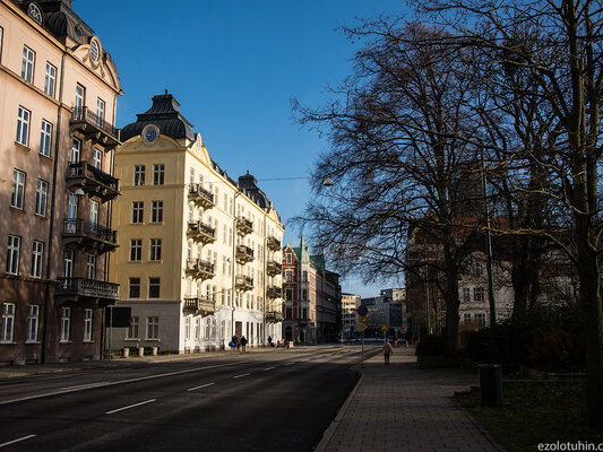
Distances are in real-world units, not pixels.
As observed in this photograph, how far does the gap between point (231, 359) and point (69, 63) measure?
2139 cm

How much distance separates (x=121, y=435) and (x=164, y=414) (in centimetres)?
245

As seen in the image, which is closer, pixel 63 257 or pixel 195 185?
pixel 63 257

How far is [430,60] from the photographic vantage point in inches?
373

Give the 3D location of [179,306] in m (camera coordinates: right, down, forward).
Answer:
(-10.55, 6.98, 48.48)

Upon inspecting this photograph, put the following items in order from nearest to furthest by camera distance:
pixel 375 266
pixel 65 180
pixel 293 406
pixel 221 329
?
pixel 293 406 < pixel 375 266 < pixel 65 180 < pixel 221 329

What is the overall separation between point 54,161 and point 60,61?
19.6ft

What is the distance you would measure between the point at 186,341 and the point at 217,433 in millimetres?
41664

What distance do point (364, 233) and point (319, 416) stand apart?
9.22 m

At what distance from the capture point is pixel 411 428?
31.8 ft

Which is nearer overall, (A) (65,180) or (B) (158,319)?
(A) (65,180)

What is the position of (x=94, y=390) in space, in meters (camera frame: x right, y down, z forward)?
(-5.73, 4.56, 15.52)

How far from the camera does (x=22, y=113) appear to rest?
28.9 meters

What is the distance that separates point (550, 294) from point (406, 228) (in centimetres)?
1332

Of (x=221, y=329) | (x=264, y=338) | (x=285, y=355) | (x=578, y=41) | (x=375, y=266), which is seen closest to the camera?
(x=578, y=41)

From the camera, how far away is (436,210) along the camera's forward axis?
22.1 meters

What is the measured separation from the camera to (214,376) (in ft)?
71.1

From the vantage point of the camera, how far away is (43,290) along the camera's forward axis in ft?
99.3

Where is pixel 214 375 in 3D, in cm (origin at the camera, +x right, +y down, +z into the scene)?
(-346, 595, 2231)

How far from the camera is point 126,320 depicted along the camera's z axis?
31408mm

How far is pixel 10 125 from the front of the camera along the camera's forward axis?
27825mm

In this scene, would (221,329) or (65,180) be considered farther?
(221,329)

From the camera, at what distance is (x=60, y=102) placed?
32.0 metres
